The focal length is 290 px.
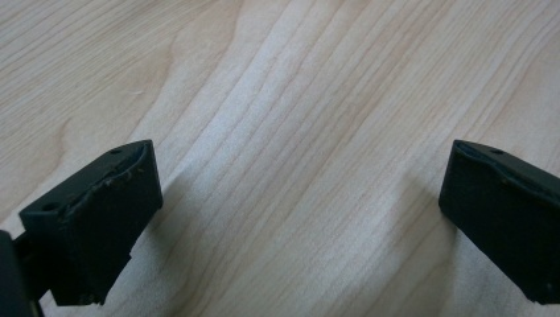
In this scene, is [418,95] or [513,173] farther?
[418,95]

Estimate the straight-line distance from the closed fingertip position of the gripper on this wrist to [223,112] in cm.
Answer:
2.9

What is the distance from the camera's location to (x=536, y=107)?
0.110 m

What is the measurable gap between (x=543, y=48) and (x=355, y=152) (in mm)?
98

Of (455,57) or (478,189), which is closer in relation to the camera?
(478,189)

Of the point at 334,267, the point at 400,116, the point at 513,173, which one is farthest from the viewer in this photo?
the point at 400,116

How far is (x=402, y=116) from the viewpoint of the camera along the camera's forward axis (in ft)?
0.354

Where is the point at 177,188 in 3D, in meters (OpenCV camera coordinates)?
(-0.035, 0.010, 0.097)

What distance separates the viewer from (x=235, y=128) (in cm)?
10.5

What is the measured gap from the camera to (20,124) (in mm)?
106

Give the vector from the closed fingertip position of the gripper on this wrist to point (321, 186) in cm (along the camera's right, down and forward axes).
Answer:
(0.9, 1.4, -1.0)

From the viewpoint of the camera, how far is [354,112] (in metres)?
0.108

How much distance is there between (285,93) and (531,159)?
0.092 meters

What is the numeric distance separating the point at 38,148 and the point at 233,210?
7.5cm

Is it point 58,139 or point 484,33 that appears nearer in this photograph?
point 58,139

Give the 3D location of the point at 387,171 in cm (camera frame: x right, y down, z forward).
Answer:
(3.7, 0.4, 10.0)

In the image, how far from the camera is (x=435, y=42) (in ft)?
0.400

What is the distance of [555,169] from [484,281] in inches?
1.98

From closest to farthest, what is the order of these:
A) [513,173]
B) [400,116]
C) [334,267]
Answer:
1. [513,173]
2. [334,267]
3. [400,116]

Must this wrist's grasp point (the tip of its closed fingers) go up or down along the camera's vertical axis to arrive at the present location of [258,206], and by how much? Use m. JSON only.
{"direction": "down", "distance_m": 0.020}

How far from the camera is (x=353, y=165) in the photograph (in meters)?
0.100

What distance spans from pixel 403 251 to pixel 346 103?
0.183ft

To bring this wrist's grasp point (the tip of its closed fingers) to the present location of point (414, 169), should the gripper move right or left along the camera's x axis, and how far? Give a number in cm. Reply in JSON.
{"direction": "right", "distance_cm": 4.2}

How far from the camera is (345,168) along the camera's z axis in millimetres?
100

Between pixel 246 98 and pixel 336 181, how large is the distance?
0.046 meters

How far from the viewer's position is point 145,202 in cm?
7.6

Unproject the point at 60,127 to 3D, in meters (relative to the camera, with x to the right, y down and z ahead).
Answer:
(-0.082, -0.012, 0.105)
